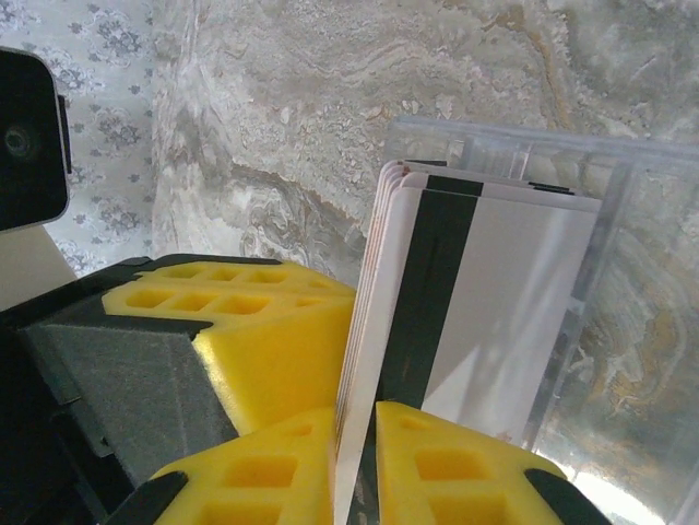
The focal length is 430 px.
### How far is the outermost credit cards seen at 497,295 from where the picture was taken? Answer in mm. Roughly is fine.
90

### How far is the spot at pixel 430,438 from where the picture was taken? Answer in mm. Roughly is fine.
74

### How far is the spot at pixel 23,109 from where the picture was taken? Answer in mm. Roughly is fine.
106

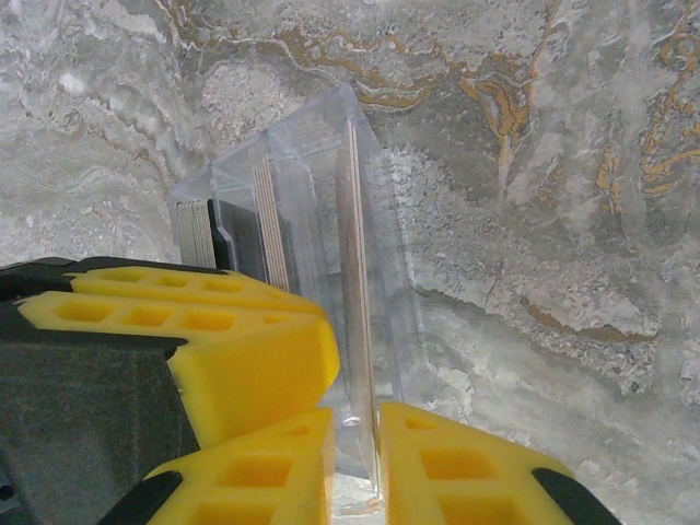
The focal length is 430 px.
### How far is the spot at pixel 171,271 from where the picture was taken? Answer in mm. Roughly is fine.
117

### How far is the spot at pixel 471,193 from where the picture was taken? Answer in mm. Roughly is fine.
156

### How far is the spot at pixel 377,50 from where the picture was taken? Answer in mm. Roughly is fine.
174

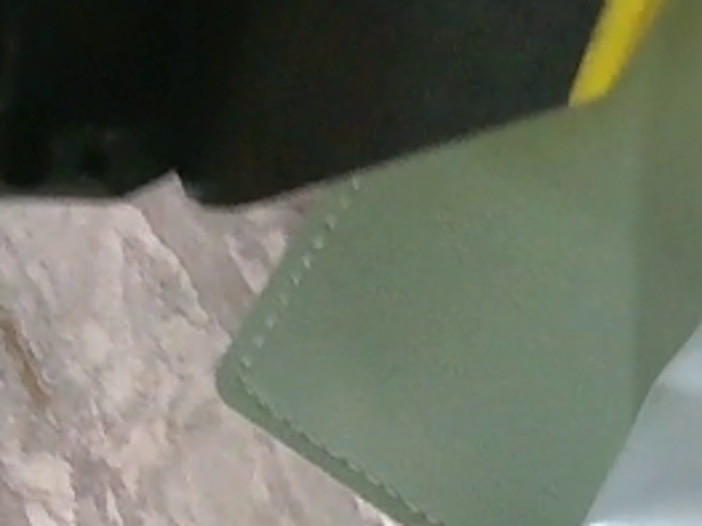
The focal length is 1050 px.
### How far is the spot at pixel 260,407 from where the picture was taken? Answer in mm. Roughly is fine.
148

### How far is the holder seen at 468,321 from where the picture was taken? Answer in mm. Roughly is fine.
134

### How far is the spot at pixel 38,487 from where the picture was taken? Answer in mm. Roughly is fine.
167

